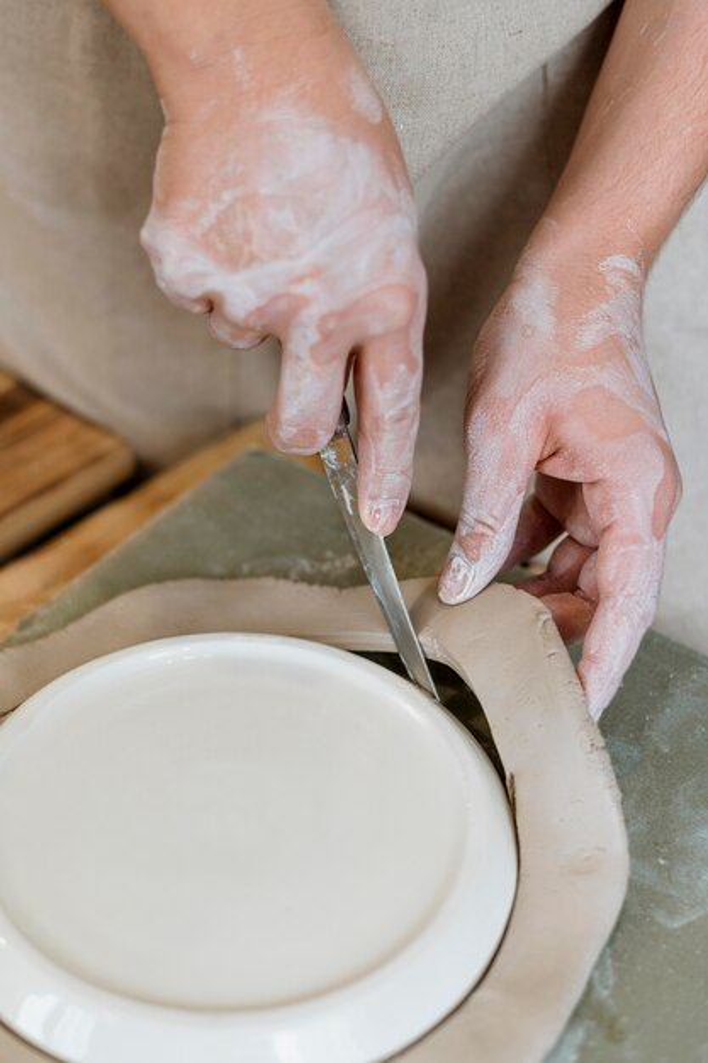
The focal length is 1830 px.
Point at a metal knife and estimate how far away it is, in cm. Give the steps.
Location: (374, 556)
Endpoints: (343, 406), (435, 698)
Apparent span = √((435 - 343)² + (698 - 406)²) = 306 px
True span ≈ 11.0 cm
Depth = focal length × true span / apparent span = 1830 × 11.0 / 306 = 65.8 cm
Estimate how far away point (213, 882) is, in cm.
58.6
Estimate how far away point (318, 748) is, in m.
0.63
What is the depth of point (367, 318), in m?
0.59
